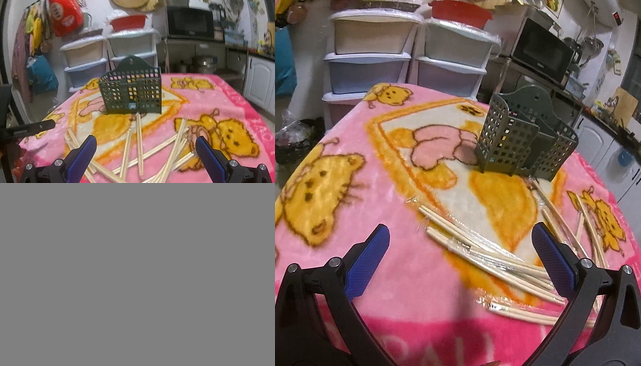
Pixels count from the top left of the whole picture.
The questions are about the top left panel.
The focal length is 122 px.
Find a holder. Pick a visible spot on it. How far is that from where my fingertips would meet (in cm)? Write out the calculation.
Where the fingertips would meet: pixel (147, 136), depth ~ 12.9 cm
Holder: pixel (133, 96), depth ~ 34.0 cm
Forward = object depth - fingertip depth = 34.0 - 12.9 = 21.1 cm
Right of the fingertips ~ -3.6 cm
Down from the fingertips ~ -5.6 cm
Distance = sqrt(forward**2 + right**2 + down**2) = sqrt(21.1**2 + (-3.6)**2 + (-5.6)**2) = 22.1 cm
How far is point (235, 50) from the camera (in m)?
1.220
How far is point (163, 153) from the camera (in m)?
0.225
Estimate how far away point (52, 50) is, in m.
0.844
